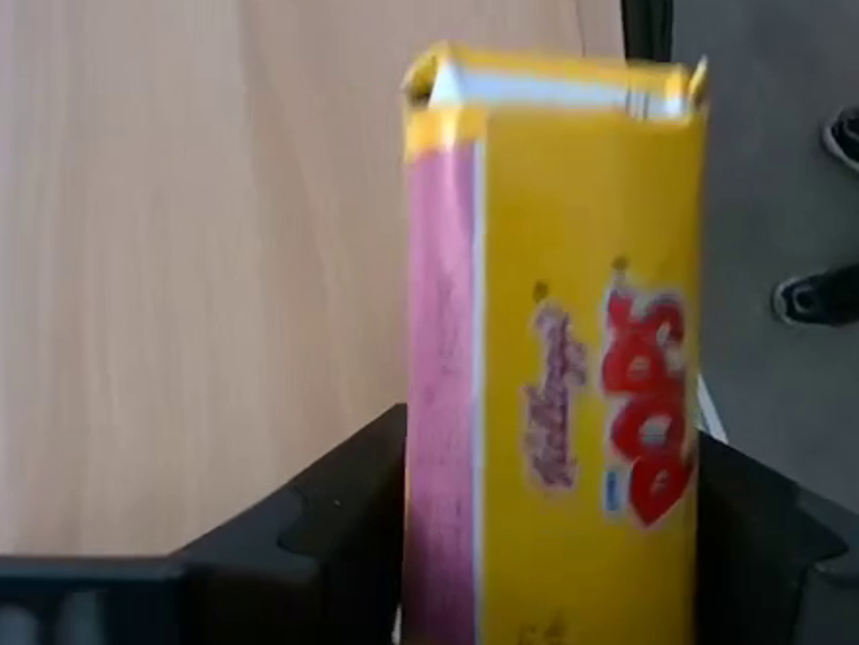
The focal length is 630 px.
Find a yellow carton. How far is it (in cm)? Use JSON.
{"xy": [554, 143], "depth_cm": 7.0}
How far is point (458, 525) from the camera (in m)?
0.071
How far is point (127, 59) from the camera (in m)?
0.201
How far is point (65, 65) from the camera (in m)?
0.201
